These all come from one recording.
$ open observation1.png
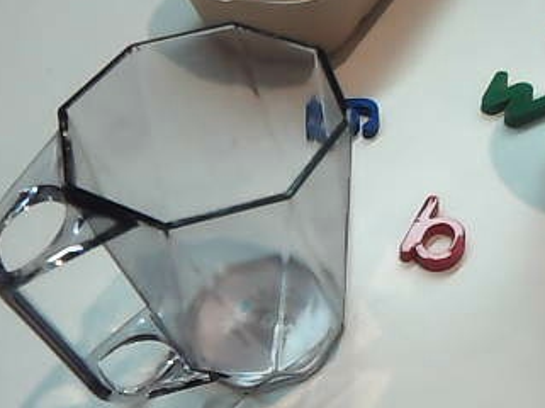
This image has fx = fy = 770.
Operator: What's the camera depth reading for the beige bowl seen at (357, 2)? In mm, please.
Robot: 364 mm
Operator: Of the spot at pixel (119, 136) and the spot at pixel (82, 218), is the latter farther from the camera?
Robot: no
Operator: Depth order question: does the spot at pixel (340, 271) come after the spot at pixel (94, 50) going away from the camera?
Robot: no
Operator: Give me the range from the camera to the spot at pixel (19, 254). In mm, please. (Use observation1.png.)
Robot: 329 mm
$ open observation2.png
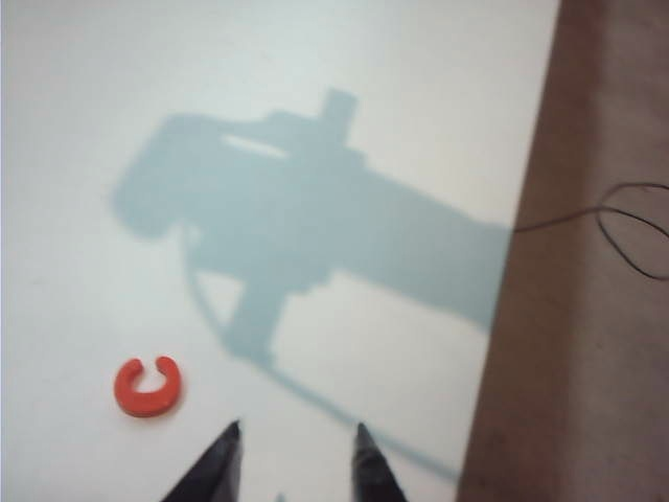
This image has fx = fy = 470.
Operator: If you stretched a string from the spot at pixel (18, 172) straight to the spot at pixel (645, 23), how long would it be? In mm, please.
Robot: 2689 mm
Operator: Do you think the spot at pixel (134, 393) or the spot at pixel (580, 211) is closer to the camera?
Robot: the spot at pixel (134, 393)
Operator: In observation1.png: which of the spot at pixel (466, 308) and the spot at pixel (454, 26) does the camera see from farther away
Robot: the spot at pixel (454, 26)
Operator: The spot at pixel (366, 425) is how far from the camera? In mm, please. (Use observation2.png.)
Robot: 192 mm
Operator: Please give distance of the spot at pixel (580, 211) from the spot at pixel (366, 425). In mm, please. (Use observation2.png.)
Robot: 1369 mm
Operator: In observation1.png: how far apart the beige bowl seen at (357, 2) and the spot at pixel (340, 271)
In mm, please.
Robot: 168 mm
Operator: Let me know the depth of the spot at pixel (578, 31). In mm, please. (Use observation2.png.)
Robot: 2017 mm
